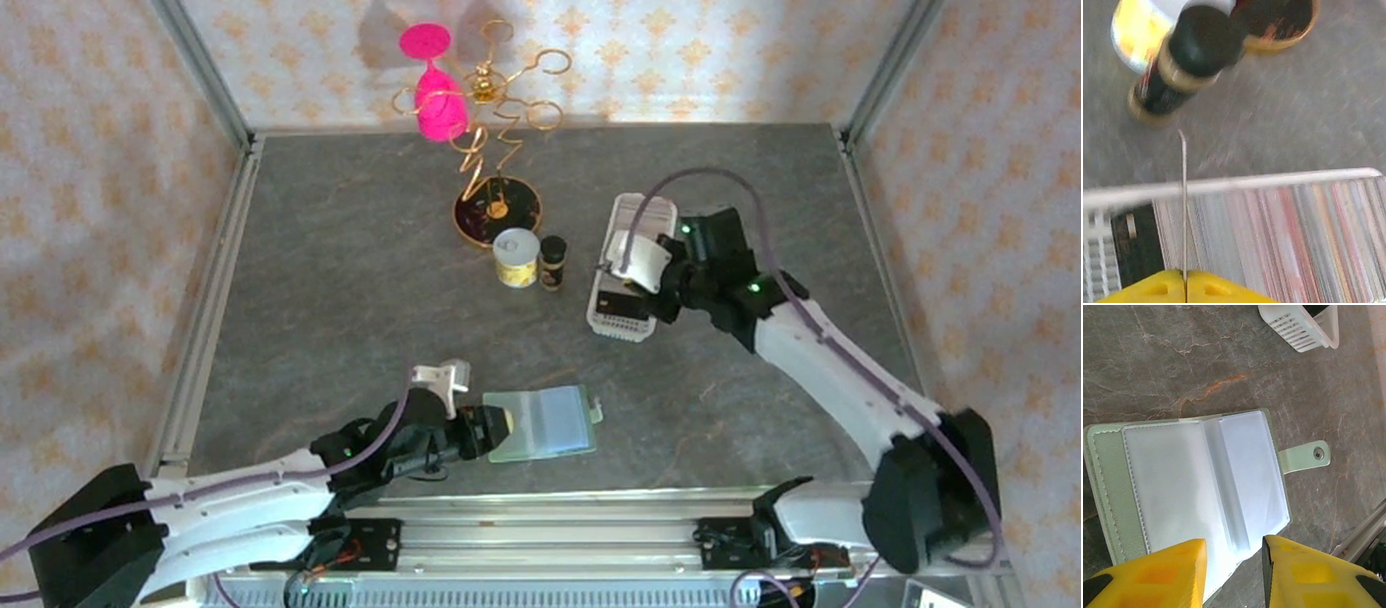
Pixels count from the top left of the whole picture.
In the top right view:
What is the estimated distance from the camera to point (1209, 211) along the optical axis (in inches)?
8.96

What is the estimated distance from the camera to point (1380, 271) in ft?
0.922

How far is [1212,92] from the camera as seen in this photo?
1.062 ft

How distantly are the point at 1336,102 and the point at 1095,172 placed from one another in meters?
0.249

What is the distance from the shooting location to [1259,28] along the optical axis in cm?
34.4

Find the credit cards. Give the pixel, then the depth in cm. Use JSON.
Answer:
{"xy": [1293, 247], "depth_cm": 25.0}

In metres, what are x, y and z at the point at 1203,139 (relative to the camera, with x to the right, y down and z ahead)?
(-0.025, -0.010, 0.306)

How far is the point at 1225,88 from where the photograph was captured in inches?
13.04

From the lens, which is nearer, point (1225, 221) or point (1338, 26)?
point (1225, 221)

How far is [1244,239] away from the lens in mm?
234

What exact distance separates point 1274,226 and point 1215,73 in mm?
103

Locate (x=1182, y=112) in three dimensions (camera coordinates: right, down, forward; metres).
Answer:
(-0.041, -0.031, 0.303)

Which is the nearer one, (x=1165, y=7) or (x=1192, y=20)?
(x=1192, y=20)

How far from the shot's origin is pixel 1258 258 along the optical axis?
0.235 meters

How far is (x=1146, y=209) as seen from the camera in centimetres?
21.5

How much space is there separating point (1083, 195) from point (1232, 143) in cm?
14.2

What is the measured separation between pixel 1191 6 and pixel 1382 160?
277 mm

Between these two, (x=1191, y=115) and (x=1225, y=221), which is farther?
(x=1191, y=115)

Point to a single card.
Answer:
(1182, 188)
